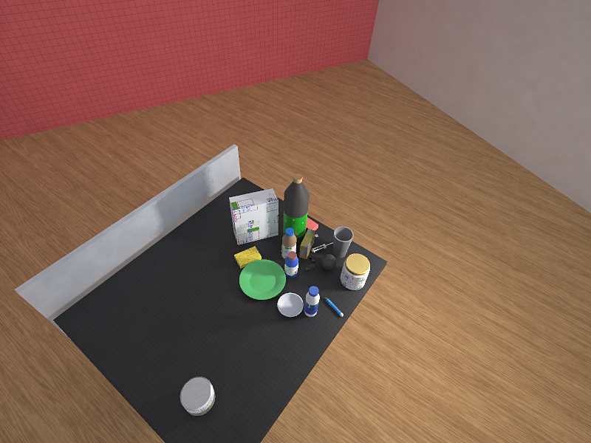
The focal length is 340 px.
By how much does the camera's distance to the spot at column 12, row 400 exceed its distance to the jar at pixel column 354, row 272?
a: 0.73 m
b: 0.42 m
b
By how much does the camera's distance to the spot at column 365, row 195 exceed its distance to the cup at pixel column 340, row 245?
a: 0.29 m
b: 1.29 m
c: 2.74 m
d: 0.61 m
b
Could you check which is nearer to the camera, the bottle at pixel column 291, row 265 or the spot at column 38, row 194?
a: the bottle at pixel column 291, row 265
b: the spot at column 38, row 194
a
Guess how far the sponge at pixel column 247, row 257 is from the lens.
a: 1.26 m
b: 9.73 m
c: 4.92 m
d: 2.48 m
a
